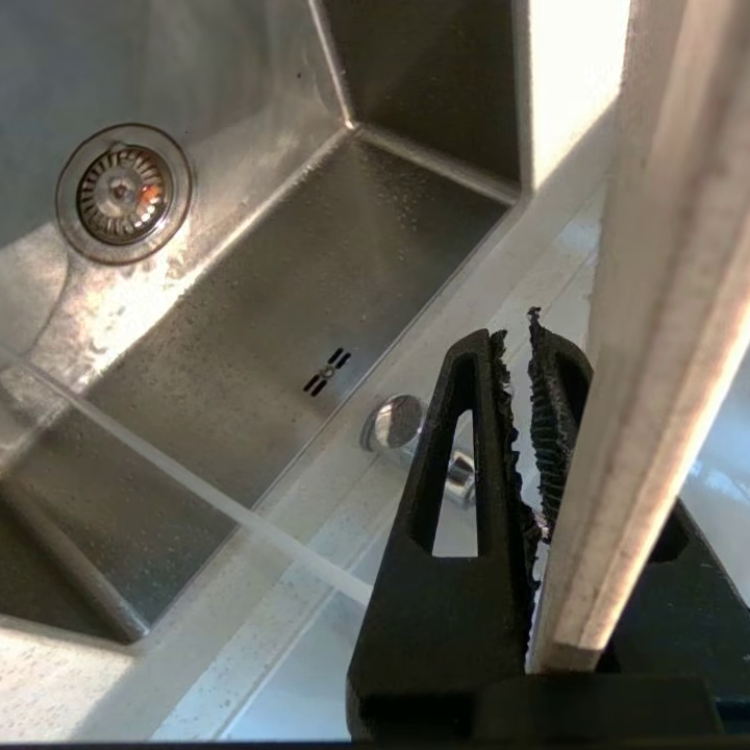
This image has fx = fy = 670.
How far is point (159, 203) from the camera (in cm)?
56.5
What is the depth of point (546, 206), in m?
0.668
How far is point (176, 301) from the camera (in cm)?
61.3
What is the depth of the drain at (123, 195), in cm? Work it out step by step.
Physical size ~ 11.2 cm
Opposite edges: (123, 125), (123, 263)
Size in pixels = 263 - 125 = 138 px
Depth = focal length * physical size / size in pixels = 670 * 11.2 / 138 = 54.4 cm
